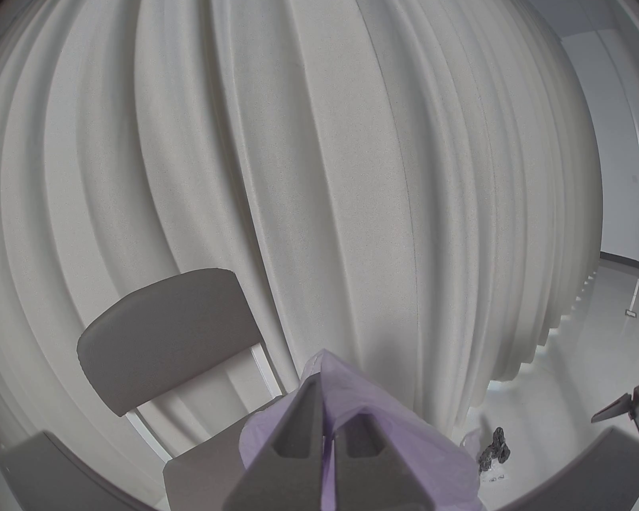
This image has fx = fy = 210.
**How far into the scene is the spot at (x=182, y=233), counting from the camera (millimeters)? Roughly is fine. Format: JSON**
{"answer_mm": 404}

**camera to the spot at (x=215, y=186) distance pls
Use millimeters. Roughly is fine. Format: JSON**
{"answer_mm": 333}

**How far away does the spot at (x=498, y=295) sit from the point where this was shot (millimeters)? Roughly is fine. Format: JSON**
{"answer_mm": 504}

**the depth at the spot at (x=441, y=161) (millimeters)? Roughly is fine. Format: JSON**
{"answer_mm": 332}

